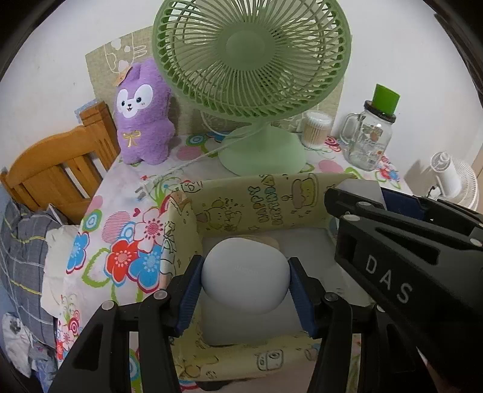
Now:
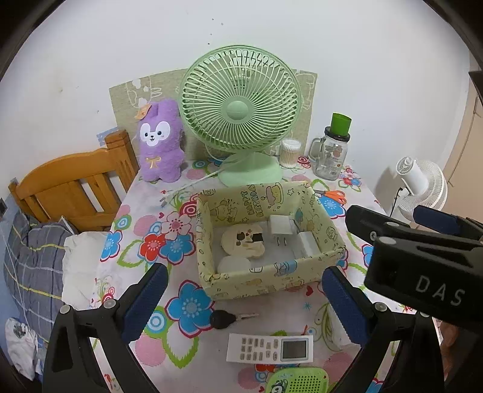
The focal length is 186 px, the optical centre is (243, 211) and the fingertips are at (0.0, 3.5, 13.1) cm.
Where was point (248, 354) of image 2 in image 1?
out of view
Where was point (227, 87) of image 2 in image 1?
[228, 14]
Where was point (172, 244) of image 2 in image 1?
[146, 259]
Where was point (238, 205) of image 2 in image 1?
[243, 207]
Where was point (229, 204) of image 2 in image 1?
[227, 207]
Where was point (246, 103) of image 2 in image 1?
[262, 35]
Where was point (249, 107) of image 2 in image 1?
[266, 44]
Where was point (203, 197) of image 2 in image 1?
[180, 196]
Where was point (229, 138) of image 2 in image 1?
[231, 96]
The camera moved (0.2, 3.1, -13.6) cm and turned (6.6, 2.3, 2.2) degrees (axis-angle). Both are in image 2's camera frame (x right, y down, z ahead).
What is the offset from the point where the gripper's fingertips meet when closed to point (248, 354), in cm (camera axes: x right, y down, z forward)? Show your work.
In image 1: out of view, so can't triangulate
Depth by eye: about 19.9 cm
Right of the camera: about 0.7 cm
Down from the camera: about 19.5 cm
From the fingertips = (right, down, depth) - fingertips = (0.7, 19.5, 19.9) - (0.0, 3.5, 13.1) = (0.7, 16.0, 6.8) cm
If I closed now, would that point be between the fingertips? no
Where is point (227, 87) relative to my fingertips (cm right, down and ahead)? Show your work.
In image 1: (228, 14)
Lens distortion: too large to triangulate
Depth by eye: about 24.6 cm
Right of the camera: about -2.6 cm
Down from the camera: about -19.6 cm
From the fingertips = (right, down, depth) - fingertips = (-2.6, -19.6, 24.6) - (0.0, 3.5, 13.1) = (-2.6, -23.1, 11.5) cm
If I closed now, would that point be between the fingertips? no
